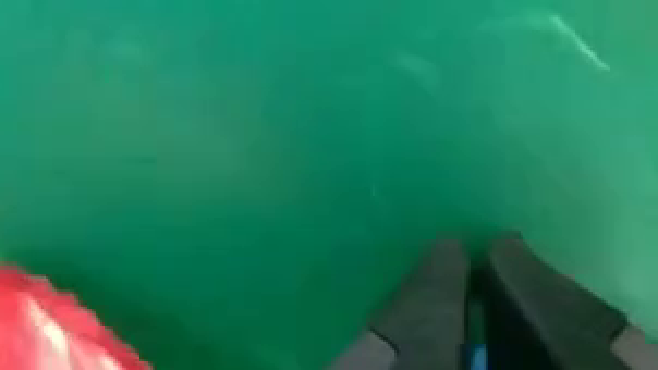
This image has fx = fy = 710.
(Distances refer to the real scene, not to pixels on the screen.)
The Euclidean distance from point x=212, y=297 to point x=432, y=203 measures 4 cm.
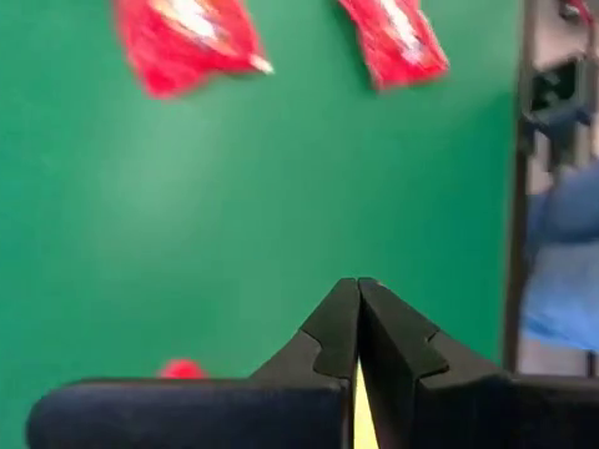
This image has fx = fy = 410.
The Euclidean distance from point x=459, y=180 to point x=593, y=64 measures 13 cm.
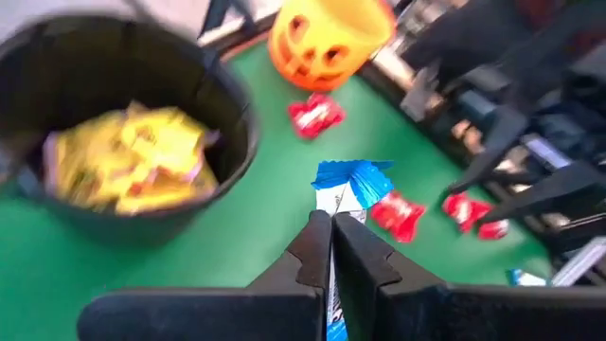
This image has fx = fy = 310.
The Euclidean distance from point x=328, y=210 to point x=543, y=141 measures 24 cm.
